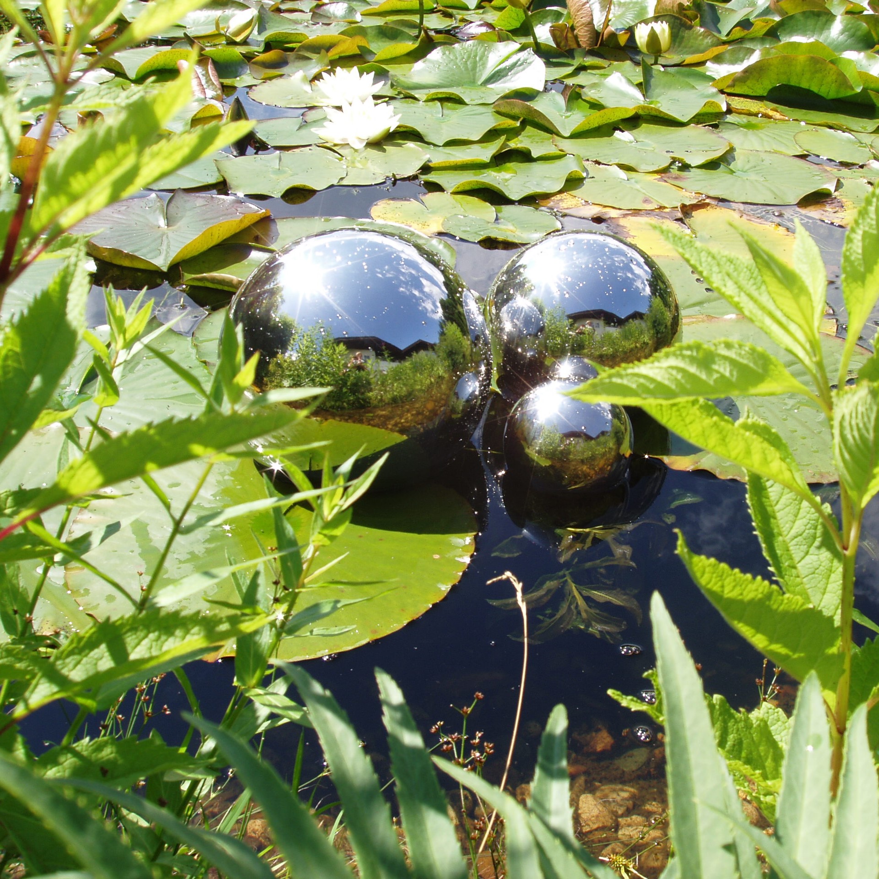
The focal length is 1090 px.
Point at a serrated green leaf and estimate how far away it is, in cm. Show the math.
Location: (692, 374)
Edges: (571, 394), (784, 367)
Apparent size = √((784 − 571)² + (394 − 367)²) = 215 px
True size ≈ 10.7 cm
Distance = focal length × true size ÷ apparent size = 1090 × 10.7 ÷ 215 = 54.2 cm
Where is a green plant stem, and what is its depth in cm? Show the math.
Location: (844, 635)
Edges: (836, 793), (844, 487)
Apparent size = √((844 − 836)² + (793 − 487)²) = 306 px
True size ≈ 16.4 cm
Distance = focal length × true size ÷ apparent size = 1090 × 16.4 ÷ 306 = 58.4 cm
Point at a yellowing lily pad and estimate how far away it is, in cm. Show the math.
Location: (165, 227)
Edges: (89, 241), (266, 211)
Apparent size = √((266 − 89)² + (241 − 211)²) = 180 px
True size ≈ 22.6 cm
Distance = focal length × true size ÷ apparent size = 1090 × 22.6 ÷ 180 = 136.9 cm
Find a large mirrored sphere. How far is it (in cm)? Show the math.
Location: (371, 341)
Edges: (265, 262), (474, 418)
Apparent size = √((474 − 265)² + (418 − 262)²) = 261 px
True size ≈ 23.9 cm
Distance = focal length × true size ÷ apparent size = 1090 × 23.9 ÷ 261 = 99.8 cm
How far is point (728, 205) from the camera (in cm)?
156.3
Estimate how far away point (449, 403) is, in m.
1.027
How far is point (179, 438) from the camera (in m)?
0.507
